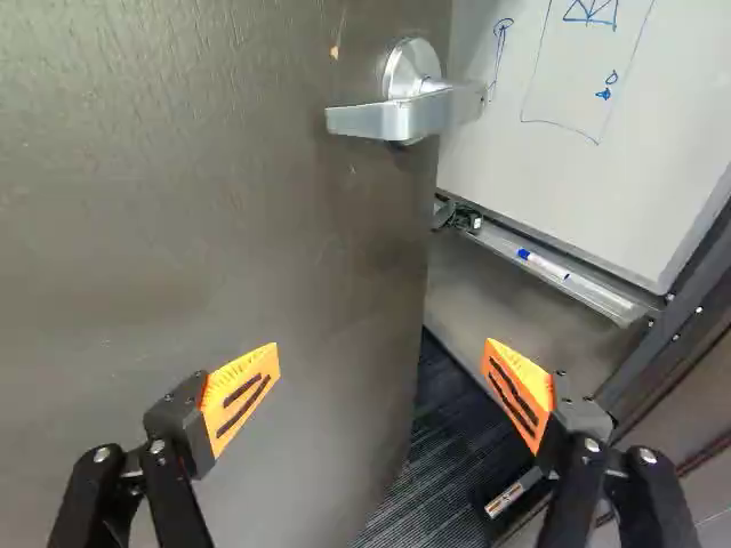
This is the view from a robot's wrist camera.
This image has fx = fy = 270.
Depth of the surface at (412, 309) from the viewer? Tell me briefly.
Answer:
Somewhere near 46.9 cm.
Depth of the door at (206, 228) from the viewer? Tell me briefly.
Answer:
Somewhere near 16.9 cm.
Depth of the silver lever handle at (401, 113) from the viewer? Tell me briefly.
Answer:
Somewhere near 17.7 cm.
Depth of the surface at (103, 297) from the viewer? Tell me briefly.
Answer:
Somewhere near 14.2 cm.
Depth of the whiteboard at (571, 90) from the viewer? Tell me briefly.
Answer:
Somewhere near 49.0 cm.
Depth of the surface at (198, 441) from the viewer? Tell me briefly.
Answer:
Somewhere near 11.1 cm.
Estimate how far from the lens the surface at (478, 312) is. Tell me briefly.
Answer:
Estimated at 102.2 cm.
the surface at (595, 227) vs the surface at (368, 199), which is further away
Tell me briefly.
Answer:
That would be the surface at (595, 227).
